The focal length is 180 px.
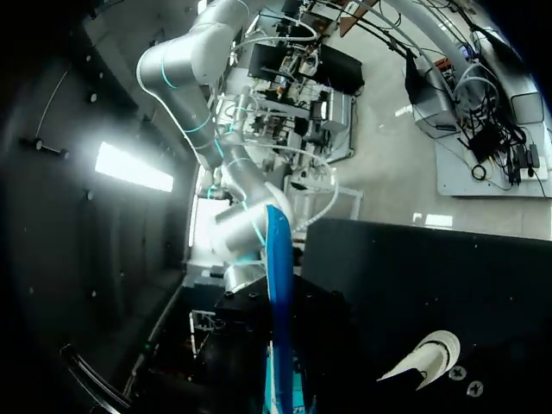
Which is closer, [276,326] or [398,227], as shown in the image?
[276,326]

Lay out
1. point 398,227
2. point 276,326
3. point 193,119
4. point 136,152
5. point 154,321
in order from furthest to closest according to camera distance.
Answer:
point 154,321 > point 136,152 > point 193,119 > point 398,227 > point 276,326

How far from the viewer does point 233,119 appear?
1.501 m

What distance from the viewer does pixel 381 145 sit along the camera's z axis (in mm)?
1250

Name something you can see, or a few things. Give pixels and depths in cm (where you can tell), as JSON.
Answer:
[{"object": "insole", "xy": [278, 285], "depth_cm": 8.3}, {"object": "shoe", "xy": [429, 356]}]

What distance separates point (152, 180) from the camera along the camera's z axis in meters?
2.298

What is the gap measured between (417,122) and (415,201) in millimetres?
497

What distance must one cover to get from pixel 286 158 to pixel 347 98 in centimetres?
184.8

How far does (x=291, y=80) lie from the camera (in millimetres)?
1713

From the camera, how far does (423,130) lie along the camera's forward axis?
0.649m

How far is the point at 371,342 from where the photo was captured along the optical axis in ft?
0.895

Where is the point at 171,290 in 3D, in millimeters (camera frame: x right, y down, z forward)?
(-3170, 2226, 4189)

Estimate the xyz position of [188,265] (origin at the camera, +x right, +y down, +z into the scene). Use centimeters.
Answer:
(-298.0, 168.1, 512.0)

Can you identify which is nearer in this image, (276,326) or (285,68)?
(276,326)

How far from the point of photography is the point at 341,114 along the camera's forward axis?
1586 millimetres

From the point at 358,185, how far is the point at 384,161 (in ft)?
1.187

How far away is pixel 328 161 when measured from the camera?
1.990 m

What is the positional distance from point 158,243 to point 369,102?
522.7 cm
